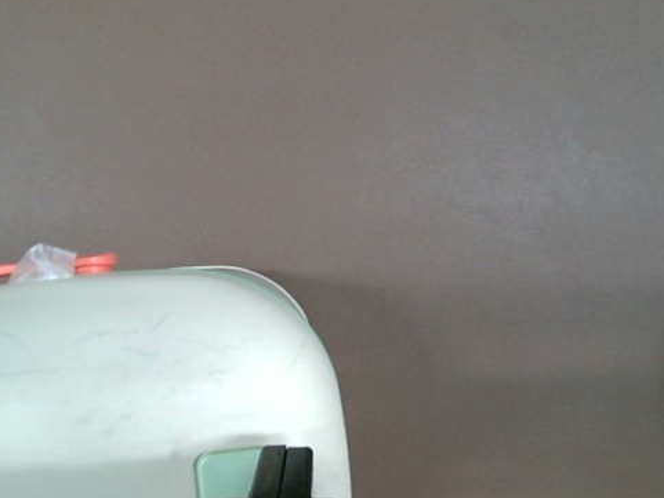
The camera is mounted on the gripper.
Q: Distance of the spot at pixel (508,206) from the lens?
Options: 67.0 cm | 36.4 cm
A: 36.4 cm
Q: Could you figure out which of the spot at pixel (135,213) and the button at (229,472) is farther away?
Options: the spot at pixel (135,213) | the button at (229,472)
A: the spot at pixel (135,213)
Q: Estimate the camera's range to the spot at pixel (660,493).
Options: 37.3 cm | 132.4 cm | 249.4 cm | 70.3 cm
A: 37.3 cm
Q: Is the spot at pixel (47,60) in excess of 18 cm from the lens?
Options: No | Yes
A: Yes
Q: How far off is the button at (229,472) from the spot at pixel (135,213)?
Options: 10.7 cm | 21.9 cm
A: 21.9 cm
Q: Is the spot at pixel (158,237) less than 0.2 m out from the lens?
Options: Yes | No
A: No
